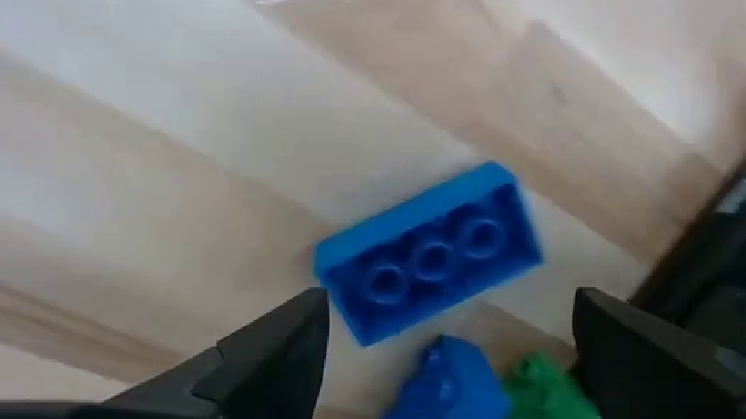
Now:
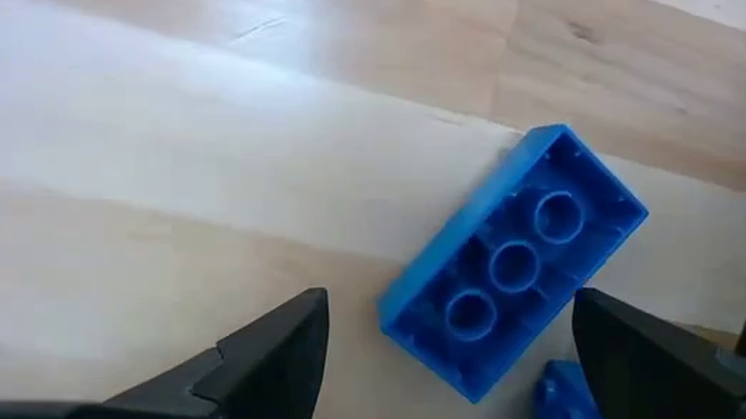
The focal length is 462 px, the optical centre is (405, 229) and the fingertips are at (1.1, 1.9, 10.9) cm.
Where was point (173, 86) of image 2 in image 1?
[198, 24]
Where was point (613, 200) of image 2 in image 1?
[526, 243]
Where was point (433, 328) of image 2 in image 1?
[352, 284]
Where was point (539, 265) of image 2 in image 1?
[452, 267]
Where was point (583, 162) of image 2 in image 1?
[516, 206]
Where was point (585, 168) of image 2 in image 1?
[516, 211]
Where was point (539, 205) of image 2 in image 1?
[471, 224]
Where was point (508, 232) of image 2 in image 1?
[440, 235]
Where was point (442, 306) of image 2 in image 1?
[365, 270]
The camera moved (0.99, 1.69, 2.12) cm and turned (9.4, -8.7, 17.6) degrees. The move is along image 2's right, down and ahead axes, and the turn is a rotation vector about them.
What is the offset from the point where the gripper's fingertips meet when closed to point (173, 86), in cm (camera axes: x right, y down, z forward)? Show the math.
Match in image 1: (198, 24)
Lens distortion: small
Without the rotation = (198, 24) rotated by (-9.4, 8.7, -17.6) degrees = (249, 171)
Disparity in y = 171 - 86 = 85 px
Pixels from centre = 171 - 229 = -58 px
Depth = (focal length * move down - pixels from centre * move ahead) / disparity = (462 * 1.69 - (-58) * 2.12) / 85 = (780.78 - (-122.96)) / 85 = 903.74 / 85 = 10.6 cm
Right of the camera = (x - centre x) * depth / focal length = (173 - 405) * 10.6 / 462 = -5.3 cm
Down from the camera = (y - centre y) * depth / focal length = (86 - 229) * 10.6 / 462 = -3.3 cm
Offset = (right, down, depth) - fingertips = (-5.3, -3.3, 10.6) - (1.1, 1.9, 10.9) = (-6.4, -5.2, -0.3) cm
Would closing now pinch that exact spot? no
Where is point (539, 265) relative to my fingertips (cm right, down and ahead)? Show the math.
Match in image 1: (452, 267)
Lens distortion: small
Without the rotation = (452, 267) rotated by (-9.4, 8.7, -17.6) degrees = (548, 318)
Disparity in y = 318 - 265 = 53 px
Pixels from centre = 318 - 229 = 89 px
Depth = (focal length * move down - pixels from centre * move ahead) / disparity = (462 * 1.69 - 89 * 2.12) / 53 = (780.78 - 188.68) / 53 = 592.1 / 53 = 11.2 cm
Right of the camera = (x - centre x) * depth / focal length = (539 - 405) * 11.2 / 462 = 3.2 cm
Down from the camera = (y - centre y) * depth / focal length = (265 - 229) * 11.2 / 462 = 0.9 cm
Offset = (right, down, depth) - fingertips = (3.2, 0.9, 11.2) - (1.1, 1.9, 10.9) = (2.1, -1.0, 0.3) cm
Would closing now pinch that exact spot? maybe
